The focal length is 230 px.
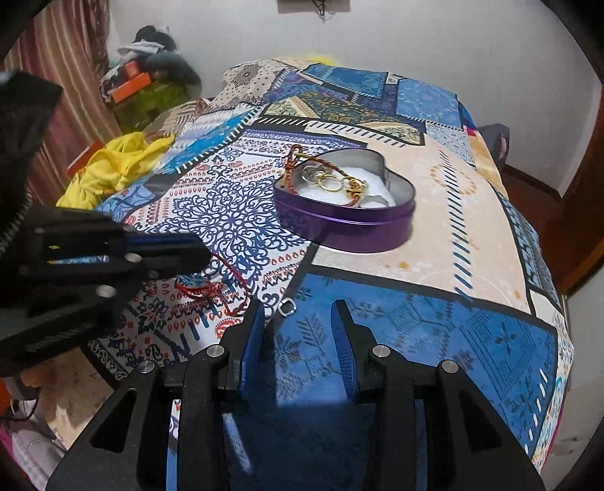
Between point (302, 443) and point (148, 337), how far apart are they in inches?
4.47

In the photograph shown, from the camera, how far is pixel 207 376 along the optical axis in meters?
0.06

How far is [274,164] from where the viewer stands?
0.25 m

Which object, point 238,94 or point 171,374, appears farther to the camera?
point 238,94

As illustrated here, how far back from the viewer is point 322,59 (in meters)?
1.04

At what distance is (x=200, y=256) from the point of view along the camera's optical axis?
0.12 meters

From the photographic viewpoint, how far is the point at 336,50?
96.6 centimetres

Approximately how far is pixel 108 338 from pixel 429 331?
0.20 metres

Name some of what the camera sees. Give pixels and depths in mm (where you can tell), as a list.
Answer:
- cord (226, 279)
- purple heart-shaped tin (343, 223): 141 mm
- small silver ring (287, 307)

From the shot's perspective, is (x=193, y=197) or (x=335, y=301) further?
(x=193, y=197)

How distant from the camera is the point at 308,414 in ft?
0.29

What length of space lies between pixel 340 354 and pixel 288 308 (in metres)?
0.05

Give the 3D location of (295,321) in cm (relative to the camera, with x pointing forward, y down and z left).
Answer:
(12.8, 4.1, -0.1)

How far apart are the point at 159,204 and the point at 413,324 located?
0.23 meters

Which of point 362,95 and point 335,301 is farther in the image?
point 362,95

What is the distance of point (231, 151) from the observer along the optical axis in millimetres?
271

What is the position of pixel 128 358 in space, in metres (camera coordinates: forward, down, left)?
(0.110, 0.070, 0.106)

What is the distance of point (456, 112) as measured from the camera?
0.45m
